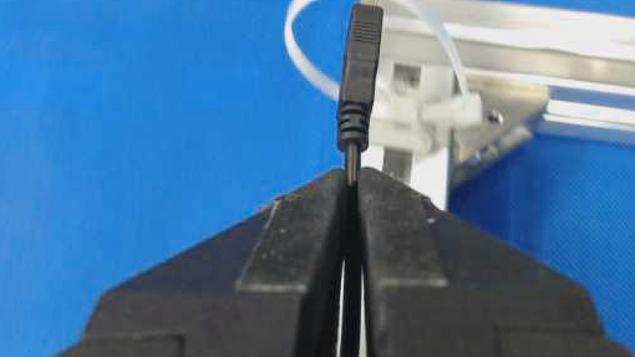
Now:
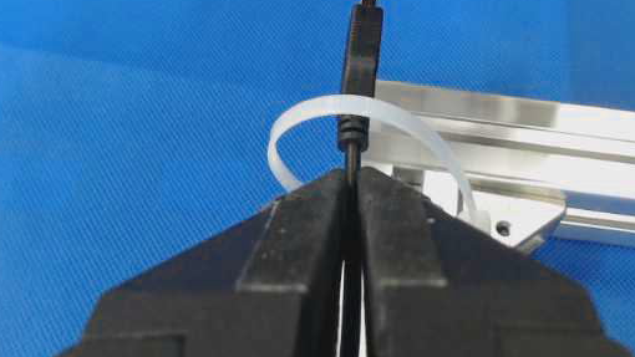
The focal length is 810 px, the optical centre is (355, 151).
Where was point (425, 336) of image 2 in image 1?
on the gripper
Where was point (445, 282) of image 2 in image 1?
on the gripper
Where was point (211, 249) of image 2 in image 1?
on the gripper
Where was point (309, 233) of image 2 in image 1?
on the gripper
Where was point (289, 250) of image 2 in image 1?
on the gripper
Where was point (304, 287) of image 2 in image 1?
on the gripper
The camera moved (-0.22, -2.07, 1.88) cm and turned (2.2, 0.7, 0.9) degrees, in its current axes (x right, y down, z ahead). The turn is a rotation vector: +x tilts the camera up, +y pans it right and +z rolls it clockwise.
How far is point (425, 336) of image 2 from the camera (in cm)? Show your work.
Same point in image 1: it moves with the camera, so can't triangulate
Depth ≈ 8.3 cm
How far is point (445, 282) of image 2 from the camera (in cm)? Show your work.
Same point in image 1: it moves with the camera, so can't triangulate
Depth ≈ 9.6 cm
